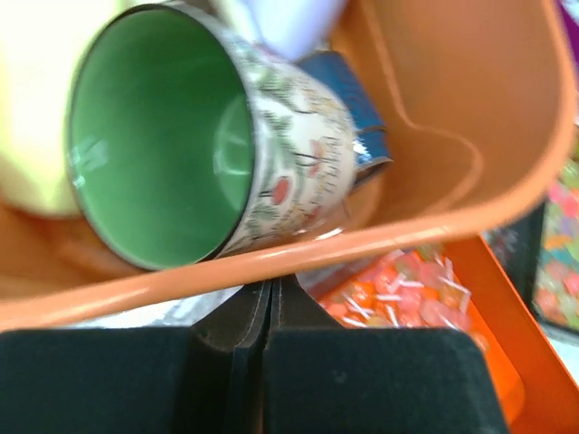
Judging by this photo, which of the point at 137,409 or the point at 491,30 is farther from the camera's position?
the point at 491,30

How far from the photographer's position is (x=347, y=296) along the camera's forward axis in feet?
0.92

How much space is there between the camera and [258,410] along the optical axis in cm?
6.6

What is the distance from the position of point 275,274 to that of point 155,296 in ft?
0.11

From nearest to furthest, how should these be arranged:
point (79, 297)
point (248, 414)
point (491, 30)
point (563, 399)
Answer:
point (248, 414) → point (79, 297) → point (491, 30) → point (563, 399)

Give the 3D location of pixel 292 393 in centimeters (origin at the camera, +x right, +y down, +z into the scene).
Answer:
(0.0, 1.5, 3.0)

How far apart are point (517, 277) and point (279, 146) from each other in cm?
24.6

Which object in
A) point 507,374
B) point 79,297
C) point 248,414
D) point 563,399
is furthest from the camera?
point 507,374

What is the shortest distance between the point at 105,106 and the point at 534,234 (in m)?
0.31

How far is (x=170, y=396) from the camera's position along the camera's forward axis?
0.104ft

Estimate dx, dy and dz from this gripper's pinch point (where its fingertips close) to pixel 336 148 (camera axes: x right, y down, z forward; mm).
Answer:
(27, -51, 10)

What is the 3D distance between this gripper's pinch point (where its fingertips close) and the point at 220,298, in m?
0.12

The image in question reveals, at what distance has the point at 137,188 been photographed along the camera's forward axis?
0.526 ft

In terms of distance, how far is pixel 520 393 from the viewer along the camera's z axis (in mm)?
294

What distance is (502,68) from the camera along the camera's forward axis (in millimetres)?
171

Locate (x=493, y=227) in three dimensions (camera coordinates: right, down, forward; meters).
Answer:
(0.070, 0.002, 0.123)

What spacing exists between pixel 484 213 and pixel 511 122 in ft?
0.24

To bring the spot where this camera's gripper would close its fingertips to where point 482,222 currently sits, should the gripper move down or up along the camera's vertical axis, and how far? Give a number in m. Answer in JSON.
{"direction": "up", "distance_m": 0.018}

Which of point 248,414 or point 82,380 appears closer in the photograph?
point 82,380

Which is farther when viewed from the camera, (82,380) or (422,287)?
(422,287)

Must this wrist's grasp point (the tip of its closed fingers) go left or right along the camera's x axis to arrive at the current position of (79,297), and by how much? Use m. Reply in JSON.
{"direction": "left", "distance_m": 0.047}

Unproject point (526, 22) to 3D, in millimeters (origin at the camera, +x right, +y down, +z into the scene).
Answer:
(106, -90, 158)

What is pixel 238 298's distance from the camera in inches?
3.87

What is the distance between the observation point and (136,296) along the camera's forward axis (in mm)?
91

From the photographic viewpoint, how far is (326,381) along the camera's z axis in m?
0.03

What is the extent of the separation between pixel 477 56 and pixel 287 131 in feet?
0.42

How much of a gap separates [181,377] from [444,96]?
0.22 meters
